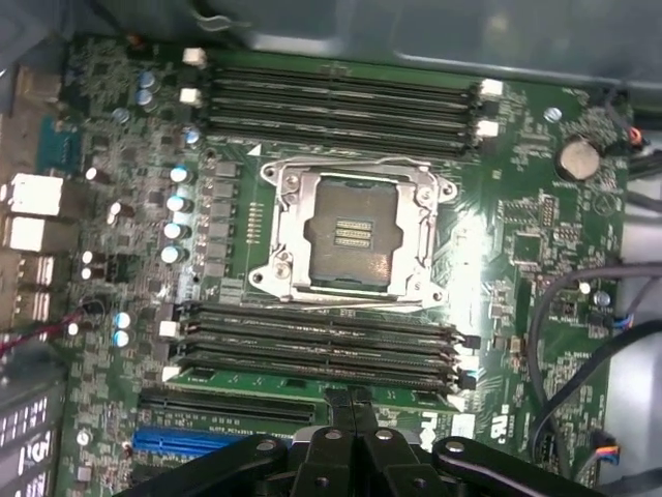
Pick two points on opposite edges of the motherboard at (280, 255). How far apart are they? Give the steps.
Actual size ≈ 29.2 cm
Edge pixels: (73, 268), (620, 234)
Apparent size = √((620 - 73)² + (268 - 234)²) = 548 px
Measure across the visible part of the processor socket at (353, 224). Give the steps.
Actual size ≈ 7.5 cm
Edge pixels: (351, 306), (356, 162)
Apparent size = √((356 - 351)² + (306 - 162)²) = 144 px
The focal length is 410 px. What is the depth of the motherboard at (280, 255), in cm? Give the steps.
Distance = focal length · actual size / apparent size = 410 · 29.2 / 548 = 21.8 cm
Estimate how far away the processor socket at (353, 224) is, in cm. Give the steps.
Distance = focal length · actual size / apparent size = 410 · 7.5 / 144 = 21.4 cm
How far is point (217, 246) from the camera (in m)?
0.207
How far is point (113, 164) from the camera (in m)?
0.215
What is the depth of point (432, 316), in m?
0.213
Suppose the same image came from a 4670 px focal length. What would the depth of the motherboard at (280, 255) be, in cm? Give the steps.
Distance = focal length · actual size / apparent size = 4670 · 29.2 / 548 = 248.8 cm
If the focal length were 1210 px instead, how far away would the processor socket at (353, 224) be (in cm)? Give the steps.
Distance = focal length · actual size / apparent size = 1210 · 7.5 / 144 = 63.0 cm
